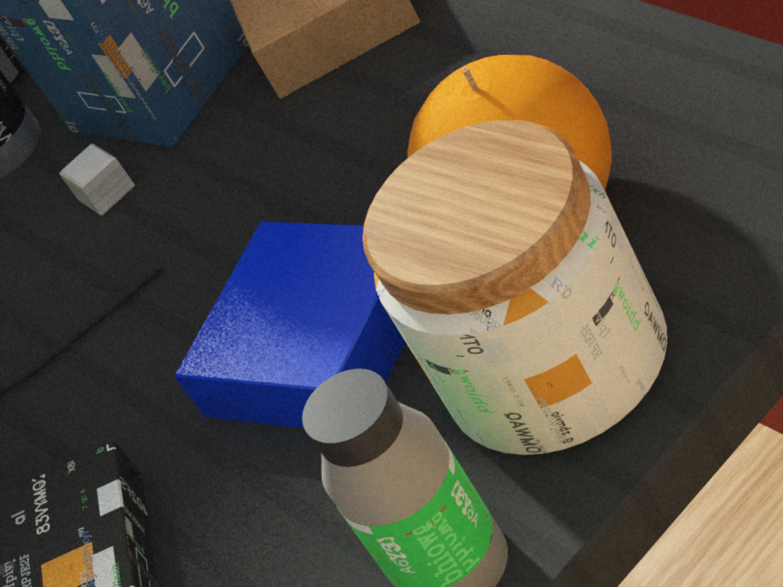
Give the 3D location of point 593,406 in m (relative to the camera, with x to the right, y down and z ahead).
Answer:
(0.071, 0.039, 0.705)

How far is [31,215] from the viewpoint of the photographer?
0.952 m

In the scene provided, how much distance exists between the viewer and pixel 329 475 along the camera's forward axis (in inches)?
25.91

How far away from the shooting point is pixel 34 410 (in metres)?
0.857

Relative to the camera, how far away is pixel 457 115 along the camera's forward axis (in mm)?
757

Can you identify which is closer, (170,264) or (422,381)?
(422,381)

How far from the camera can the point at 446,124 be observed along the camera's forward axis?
0.758 metres

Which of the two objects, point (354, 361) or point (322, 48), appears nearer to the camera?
point (354, 361)

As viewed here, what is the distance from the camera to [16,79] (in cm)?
103.6

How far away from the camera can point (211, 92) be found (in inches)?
37.66

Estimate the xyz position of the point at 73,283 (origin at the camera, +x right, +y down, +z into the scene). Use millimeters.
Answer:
(-143, -4, 905)

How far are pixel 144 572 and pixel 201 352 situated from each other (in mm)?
93

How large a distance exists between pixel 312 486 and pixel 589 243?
0.157 meters

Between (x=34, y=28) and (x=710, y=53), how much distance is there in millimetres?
308

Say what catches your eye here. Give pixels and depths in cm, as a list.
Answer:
- cube [97, 179]: 91.8 cm
- bottle [401, 487]: 65.1 cm

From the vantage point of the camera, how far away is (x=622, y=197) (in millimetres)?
798

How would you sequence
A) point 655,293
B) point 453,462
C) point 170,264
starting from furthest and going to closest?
point 170,264
point 655,293
point 453,462
